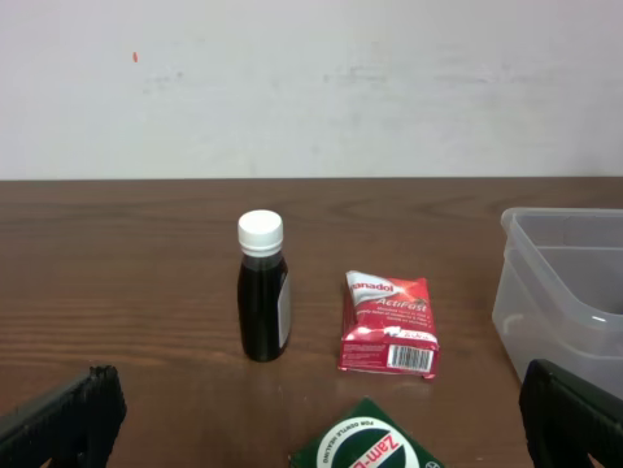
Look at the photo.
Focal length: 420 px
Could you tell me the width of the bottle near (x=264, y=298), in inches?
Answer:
1.4 in
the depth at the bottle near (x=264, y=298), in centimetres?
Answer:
29.0 cm
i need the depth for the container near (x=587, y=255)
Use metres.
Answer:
0.308 m
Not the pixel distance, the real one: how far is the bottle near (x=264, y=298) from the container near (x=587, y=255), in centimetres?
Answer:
23.8 cm
